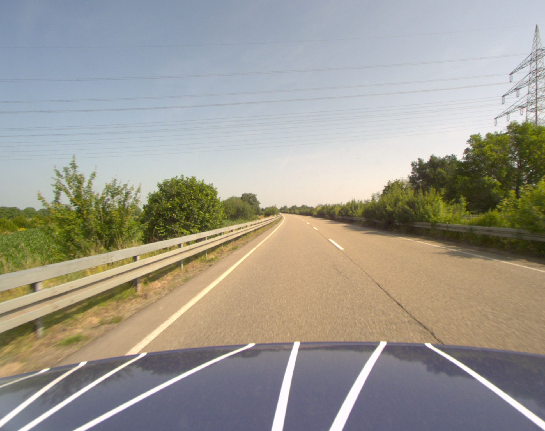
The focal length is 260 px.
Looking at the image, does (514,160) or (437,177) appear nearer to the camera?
(514,160)

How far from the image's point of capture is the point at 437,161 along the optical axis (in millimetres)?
57151

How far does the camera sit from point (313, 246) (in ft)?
39.4

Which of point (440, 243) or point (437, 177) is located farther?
point (437, 177)

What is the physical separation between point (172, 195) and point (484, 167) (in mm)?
55345

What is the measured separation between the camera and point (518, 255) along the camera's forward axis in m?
7.21

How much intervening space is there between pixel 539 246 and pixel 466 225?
3.18 meters

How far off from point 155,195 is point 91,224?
3.68 meters

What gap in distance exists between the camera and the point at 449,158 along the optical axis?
58.9 meters

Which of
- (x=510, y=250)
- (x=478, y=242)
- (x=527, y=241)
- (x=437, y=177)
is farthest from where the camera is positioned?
(x=437, y=177)

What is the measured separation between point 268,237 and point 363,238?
633cm

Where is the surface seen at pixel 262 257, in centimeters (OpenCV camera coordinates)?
(-32, 160, 970)

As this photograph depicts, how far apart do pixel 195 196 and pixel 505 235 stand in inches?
514

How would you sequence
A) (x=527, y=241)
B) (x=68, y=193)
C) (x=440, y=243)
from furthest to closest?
(x=440, y=243) > (x=68, y=193) > (x=527, y=241)

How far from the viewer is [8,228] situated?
129 feet

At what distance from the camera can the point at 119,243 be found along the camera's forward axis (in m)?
9.61

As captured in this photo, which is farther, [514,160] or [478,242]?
[514,160]

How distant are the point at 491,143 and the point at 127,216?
54.8m

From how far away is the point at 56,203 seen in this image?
10.1 m

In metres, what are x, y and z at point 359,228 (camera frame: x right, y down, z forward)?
(7.44, 1.17, 21.02)

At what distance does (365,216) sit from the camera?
22567 millimetres

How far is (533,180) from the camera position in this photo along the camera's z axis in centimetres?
3640

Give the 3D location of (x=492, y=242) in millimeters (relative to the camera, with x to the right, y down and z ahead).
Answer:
(8045, 1004, 8565)
